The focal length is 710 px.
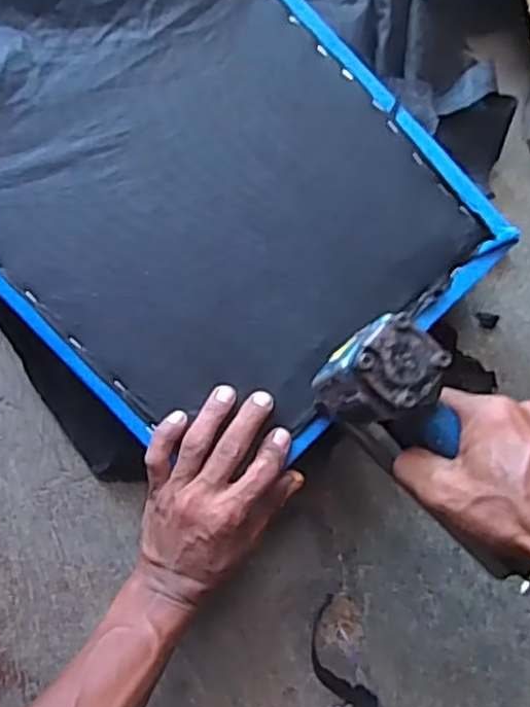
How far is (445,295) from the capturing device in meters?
0.56

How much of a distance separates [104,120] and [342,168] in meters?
0.18

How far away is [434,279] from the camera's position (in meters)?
0.56

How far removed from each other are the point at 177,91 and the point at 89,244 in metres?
0.13

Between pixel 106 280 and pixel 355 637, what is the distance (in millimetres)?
352

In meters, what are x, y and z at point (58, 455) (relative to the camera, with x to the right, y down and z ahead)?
(-0.168, 0.083, 0.559)

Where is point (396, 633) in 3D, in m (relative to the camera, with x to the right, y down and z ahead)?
(0.109, 0.234, 0.582)

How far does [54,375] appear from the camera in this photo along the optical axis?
0.55m

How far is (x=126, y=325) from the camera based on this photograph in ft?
1.70

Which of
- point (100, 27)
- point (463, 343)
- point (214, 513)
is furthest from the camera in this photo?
point (463, 343)

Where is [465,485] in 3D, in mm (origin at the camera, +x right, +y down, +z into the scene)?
(109, 73, 396)

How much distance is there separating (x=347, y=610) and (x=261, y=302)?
0.27 m

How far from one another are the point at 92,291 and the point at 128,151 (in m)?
0.10

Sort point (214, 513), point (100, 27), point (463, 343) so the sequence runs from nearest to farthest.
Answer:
1. point (214, 513)
2. point (100, 27)
3. point (463, 343)

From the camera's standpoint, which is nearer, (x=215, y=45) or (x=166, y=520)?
(x=166, y=520)

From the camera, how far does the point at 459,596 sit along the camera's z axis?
59.8 centimetres

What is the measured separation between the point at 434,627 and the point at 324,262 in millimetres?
314

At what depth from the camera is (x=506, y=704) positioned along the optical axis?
0.58 meters

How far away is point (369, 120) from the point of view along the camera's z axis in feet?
1.85

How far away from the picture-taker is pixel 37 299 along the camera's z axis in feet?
1.67

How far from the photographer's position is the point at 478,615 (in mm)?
598
